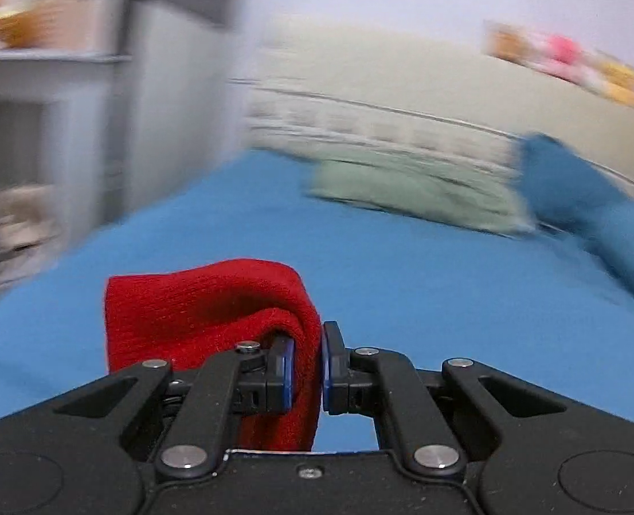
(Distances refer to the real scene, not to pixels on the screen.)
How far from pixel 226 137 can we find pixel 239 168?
49.0 centimetres

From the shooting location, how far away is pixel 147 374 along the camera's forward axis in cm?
8.9

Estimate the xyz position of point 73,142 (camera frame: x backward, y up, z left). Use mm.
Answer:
(-673, 210, 458)

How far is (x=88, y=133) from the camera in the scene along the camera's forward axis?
2.345 feet

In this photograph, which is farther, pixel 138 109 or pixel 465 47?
pixel 465 47

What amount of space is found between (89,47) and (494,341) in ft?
3.045

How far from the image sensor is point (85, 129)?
700 mm

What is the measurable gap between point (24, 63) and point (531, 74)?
5.125 ft

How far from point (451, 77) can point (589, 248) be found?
2.482 ft

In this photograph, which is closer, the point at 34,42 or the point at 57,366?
the point at 57,366

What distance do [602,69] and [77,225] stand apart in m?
1.856

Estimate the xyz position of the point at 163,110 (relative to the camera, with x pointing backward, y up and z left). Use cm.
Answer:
(-110.3, 41.9, 44.2)

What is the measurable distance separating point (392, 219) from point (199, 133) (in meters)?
0.769

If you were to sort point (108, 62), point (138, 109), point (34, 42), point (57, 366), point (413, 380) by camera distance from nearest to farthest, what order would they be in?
point (413, 380) < point (57, 366) < point (34, 42) < point (108, 62) < point (138, 109)

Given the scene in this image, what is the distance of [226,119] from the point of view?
1562 millimetres

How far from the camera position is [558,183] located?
4.097 feet

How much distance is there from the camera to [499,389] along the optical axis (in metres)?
0.088

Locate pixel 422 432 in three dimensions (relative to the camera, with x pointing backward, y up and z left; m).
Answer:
(-0.069, -0.032, -0.019)

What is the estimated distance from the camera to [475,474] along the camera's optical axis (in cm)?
5.8

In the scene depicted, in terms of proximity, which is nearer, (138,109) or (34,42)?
(34,42)

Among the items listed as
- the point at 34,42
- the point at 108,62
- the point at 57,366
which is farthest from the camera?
the point at 108,62

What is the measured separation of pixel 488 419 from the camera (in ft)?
0.236

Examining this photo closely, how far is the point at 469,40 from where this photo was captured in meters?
1.348
